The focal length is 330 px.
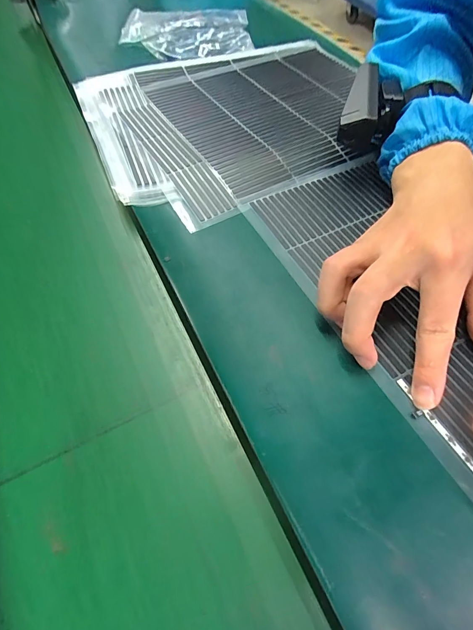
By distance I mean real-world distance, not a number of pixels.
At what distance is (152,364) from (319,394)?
11.2 cm

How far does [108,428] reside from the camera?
0.205 metres

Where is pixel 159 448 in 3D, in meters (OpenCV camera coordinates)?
(-0.046, 0.079, 0.198)

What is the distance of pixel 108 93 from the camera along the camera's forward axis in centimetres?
39.2

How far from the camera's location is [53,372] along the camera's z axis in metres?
0.226

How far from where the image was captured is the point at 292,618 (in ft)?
0.501

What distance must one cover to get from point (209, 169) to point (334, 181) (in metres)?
0.118

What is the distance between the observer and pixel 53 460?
7.77 inches

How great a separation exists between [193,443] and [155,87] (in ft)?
1.278

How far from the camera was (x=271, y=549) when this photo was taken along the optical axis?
0.547 feet

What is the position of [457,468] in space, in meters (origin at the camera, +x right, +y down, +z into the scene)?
(0.120, 0.083, 0.176)

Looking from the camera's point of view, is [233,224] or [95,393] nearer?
[95,393]

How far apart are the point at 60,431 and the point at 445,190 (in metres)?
0.296

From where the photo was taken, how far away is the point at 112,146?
327 millimetres

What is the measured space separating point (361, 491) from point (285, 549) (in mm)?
49

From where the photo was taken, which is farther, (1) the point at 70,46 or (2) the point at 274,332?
(1) the point at 70,46

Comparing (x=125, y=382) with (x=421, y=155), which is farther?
(x=421, y=155)

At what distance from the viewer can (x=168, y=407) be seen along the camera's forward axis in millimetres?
211

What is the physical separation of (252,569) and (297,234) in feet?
0.748

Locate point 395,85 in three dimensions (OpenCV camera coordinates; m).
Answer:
(0.132, -0.191, 0.279)

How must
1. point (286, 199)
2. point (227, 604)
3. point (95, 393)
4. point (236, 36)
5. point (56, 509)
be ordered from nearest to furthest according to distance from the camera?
point (227, 604), point (56, 509), point (95, 393), point (286, 199), point (236, 36)

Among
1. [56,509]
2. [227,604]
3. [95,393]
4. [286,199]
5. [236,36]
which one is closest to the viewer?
[227,604]

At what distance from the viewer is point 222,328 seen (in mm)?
230
